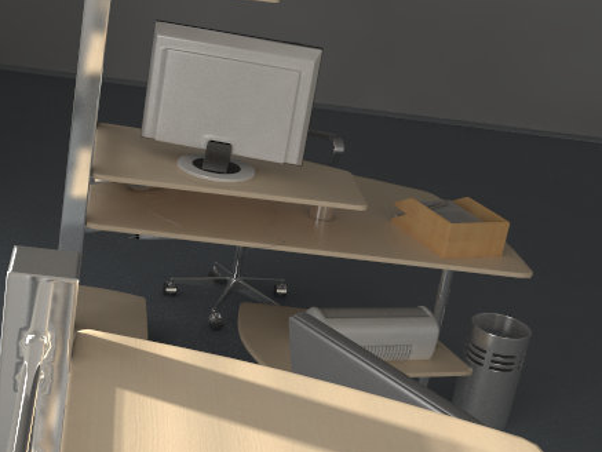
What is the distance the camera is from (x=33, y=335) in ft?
4.01

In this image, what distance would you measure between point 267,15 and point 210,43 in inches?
176

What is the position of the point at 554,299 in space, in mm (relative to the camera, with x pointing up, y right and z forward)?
(-338, 1149, 5748)

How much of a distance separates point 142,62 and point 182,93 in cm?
446

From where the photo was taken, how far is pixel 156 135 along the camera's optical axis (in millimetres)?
3801

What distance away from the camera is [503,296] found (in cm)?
567

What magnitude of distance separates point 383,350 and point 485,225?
1.82 feet

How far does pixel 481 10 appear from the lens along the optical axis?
8.27 metres

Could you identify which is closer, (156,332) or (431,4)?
(156,332)

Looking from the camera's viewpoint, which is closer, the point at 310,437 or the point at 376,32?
the point at 310,437

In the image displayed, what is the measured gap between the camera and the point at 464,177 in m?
7.37

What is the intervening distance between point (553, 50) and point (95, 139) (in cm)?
518

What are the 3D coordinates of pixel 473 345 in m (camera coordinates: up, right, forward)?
(-0.43, 0.62, 4.51)

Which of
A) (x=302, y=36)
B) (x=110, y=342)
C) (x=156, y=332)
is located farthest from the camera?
(x=302, y=36)

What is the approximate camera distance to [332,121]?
8.07 metres

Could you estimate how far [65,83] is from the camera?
791 centimetres

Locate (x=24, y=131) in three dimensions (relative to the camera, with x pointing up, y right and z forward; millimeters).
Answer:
(535, -1562, 6790)

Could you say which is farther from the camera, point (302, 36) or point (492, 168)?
point (302, 36)

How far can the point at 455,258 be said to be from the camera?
389 centimetres

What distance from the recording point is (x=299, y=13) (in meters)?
8.12

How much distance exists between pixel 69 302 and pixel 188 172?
2.53m

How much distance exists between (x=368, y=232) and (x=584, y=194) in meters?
3.74

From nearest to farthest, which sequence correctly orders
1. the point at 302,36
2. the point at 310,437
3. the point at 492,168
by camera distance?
the point at 310,437, the point at 492,168, the point at 302,36
